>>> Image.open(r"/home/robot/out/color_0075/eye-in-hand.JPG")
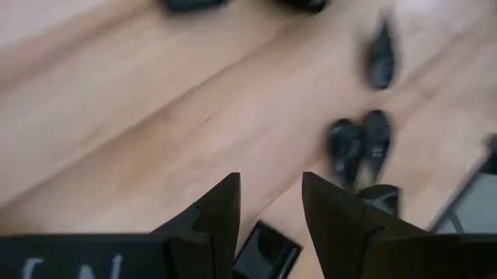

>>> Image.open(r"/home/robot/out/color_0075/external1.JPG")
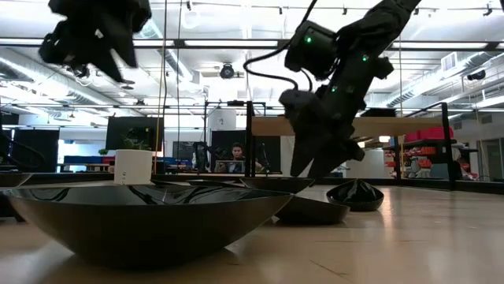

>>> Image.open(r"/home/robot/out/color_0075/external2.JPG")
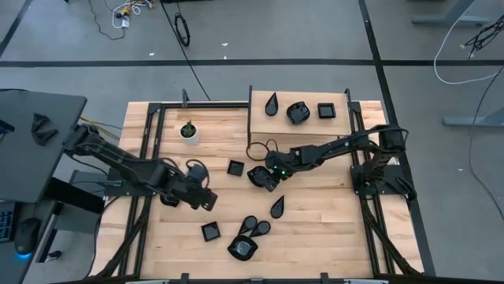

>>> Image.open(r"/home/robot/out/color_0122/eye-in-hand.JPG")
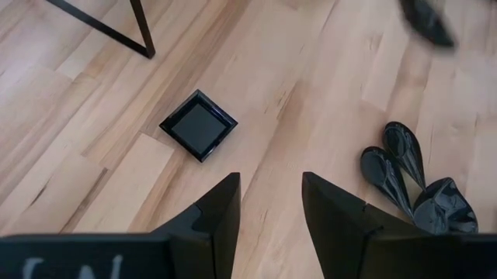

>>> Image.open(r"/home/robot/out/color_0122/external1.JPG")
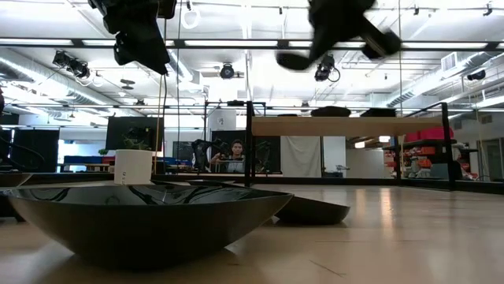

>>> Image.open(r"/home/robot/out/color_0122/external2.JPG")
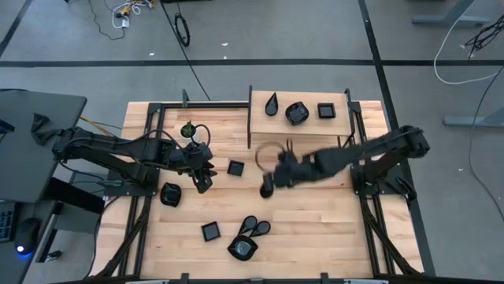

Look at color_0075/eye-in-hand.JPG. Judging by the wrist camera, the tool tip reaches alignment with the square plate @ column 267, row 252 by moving down.
